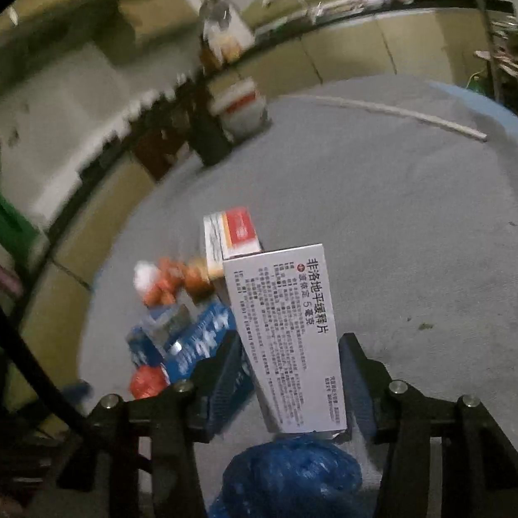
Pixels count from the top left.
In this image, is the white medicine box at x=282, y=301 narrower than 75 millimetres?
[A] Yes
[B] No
A
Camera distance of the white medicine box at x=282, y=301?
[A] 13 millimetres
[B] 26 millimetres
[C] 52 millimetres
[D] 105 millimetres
D
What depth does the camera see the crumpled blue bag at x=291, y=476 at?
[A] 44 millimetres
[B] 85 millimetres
B
